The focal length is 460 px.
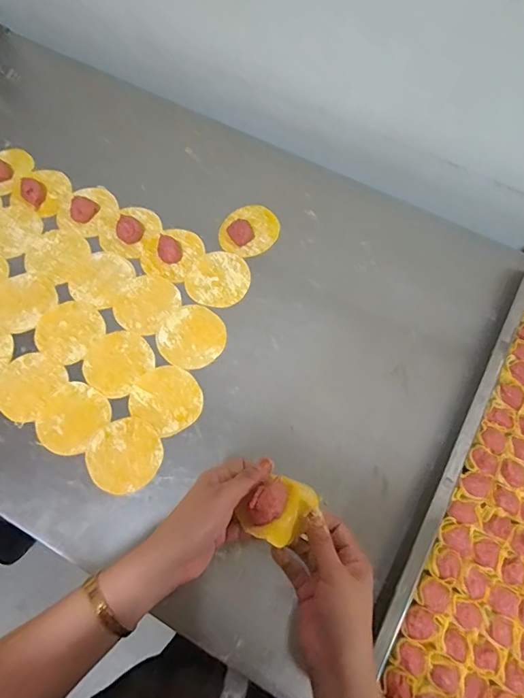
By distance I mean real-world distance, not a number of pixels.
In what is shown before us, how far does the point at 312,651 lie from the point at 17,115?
812 mm

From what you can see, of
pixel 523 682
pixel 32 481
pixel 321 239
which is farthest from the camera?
pixel 321 239

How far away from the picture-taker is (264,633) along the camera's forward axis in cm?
45.7

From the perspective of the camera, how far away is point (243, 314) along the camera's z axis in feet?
1.934

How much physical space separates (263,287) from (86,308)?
230 millimetres

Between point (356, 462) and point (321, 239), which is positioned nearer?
point (356, 462)

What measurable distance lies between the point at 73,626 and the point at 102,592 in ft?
0.087

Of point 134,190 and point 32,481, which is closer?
point 32,481

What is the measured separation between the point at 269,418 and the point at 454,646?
0.282m

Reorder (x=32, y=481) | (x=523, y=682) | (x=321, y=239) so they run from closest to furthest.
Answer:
(x=523, y=682) → (x=32, y=481) → (x=321, y=239)

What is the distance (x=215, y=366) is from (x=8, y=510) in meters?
0.272

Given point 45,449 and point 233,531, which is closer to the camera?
point 233,531

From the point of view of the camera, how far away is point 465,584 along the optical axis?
0.447 metres

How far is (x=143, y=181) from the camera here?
67.7 centimetres

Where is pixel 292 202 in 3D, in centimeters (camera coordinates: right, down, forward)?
(4.3, -20.8, 65.4)

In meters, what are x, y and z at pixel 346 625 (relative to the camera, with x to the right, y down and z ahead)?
(0.063, 0.208, 0.345)

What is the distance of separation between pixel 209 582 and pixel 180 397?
0.660 ft

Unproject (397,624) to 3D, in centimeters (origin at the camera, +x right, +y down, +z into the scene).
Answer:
(12.2, 24.9, 41.7)

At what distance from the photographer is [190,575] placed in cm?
37.3

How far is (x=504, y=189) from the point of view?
67.3 cm

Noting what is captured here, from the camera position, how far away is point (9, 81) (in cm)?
73.5

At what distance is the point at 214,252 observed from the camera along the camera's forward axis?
24.41 inches

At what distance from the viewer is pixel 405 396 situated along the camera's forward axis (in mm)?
545
